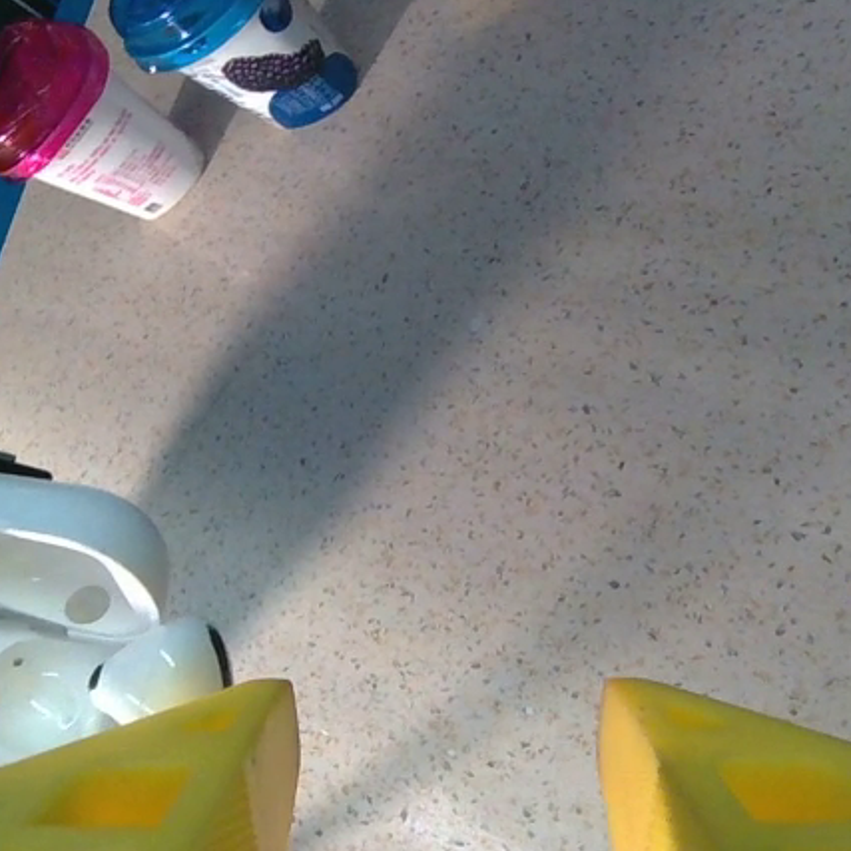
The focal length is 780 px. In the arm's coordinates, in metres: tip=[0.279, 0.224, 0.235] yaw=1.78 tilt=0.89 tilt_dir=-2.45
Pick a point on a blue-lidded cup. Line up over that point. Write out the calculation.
Blue-lidded cup: at (208, 12)
Spot straight below the gripper: (760, 682)
Offset right in the picture ≈ -0.195 m
Offset up in the picture ≈ 0.309 m
Picture right, in the arm's axes = (cos(yaw), sin(yaw)) = (cos(1.78), sin(1.78)) = (-0.208, 0.978)
Picture up, in the arm's axes = (-sin(yaw), cos(yaw)) = (-0.978, -0.208)
Move = offset right * picture right + offset up * picture up = -0.195 * (-0.208, 0.978) + 0.309 * (-0.978, -0.208) = (-0.262, -0.255) m
New position = tip + move = (0.279, 0.224) + (-0.262, -0.255) = (0.017, -0.031) m
Distance to move = sqrt((-0.262)^2 + (-0.255)^2) = 0.366 m
Already lined up (within 0.02 m)? 0.366 >= 0.02, so no
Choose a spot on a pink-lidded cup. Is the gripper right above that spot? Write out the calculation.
Pink-lidded cup: at (58, 120)
Spot straight below the gripper: (760, 682)
Offset right in the picture ≈ -0.309 m
Offset up in the picture ≈ 0.295 m
Picture right, in the arm's axes = (cos(yaw), sin(yaw)) = (cos(1.78), sin(1.78)) = (-0.208, 0.978)
Picture up, in the arm's axes = (-sin(yaw), cos(yaw)) = (-0.978, -0.208)
Move = offset right * picture right + offset up * picture up = -0.309 * (-0.208, 0.978) + 0.295 * (-0.978, -0.208) = (-0.224, -0.364) m
New position = tip + move = (0.279, 0.224) + (-0.224, -0.364) = (0.055, -0.140) m
Distance to move = sqrt((-0.224)^2 + (-0.364)^2) = 0.427 m
Lined up (within 0.02 m)? 0.427 >= 0.02, so no
